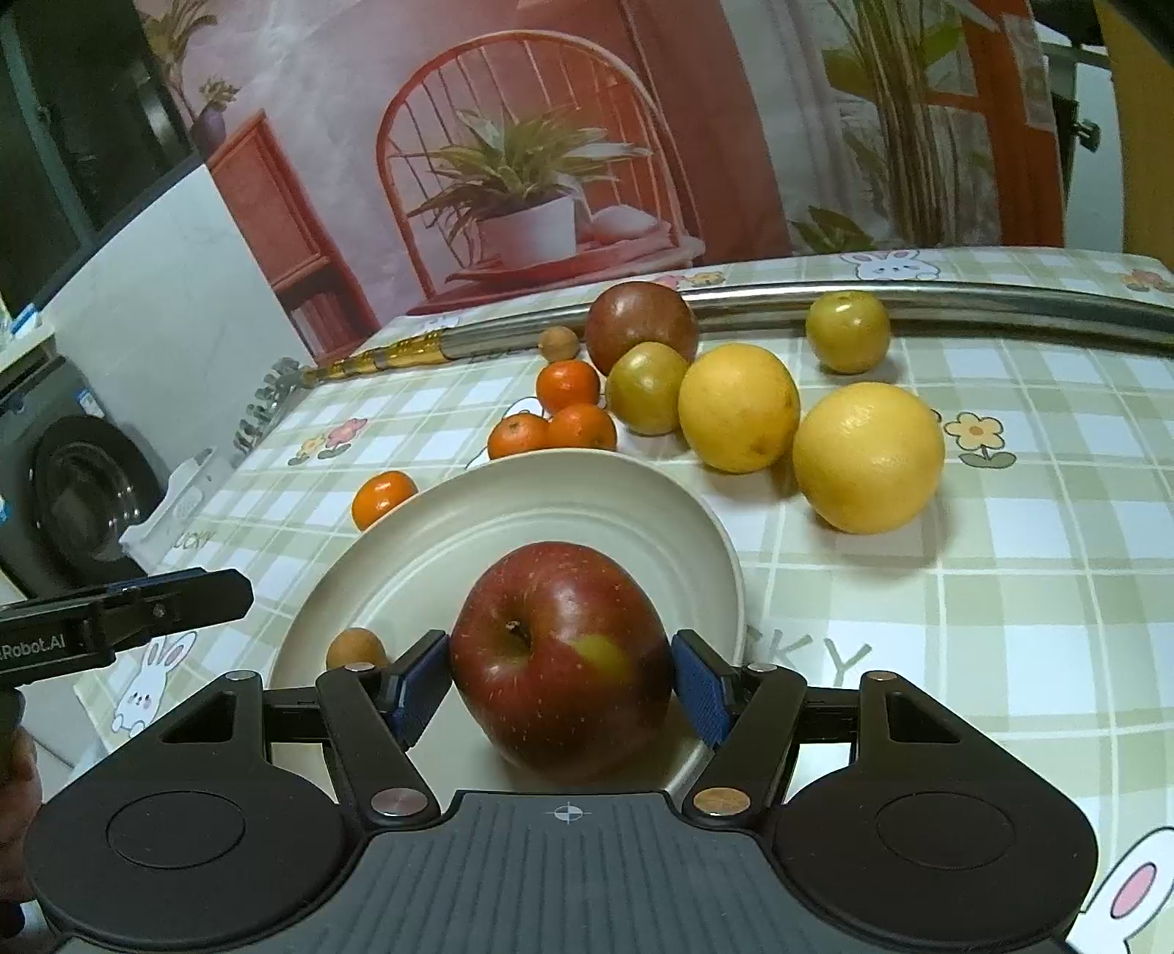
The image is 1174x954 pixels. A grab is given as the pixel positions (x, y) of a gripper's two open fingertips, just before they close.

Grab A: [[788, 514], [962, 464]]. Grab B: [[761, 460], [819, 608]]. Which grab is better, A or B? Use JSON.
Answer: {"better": "A", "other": "slips"}

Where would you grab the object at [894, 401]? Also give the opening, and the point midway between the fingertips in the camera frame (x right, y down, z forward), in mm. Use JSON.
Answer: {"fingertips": [[780, 511], [959, 456]], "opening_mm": 79, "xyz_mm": [114, -11, 178]}

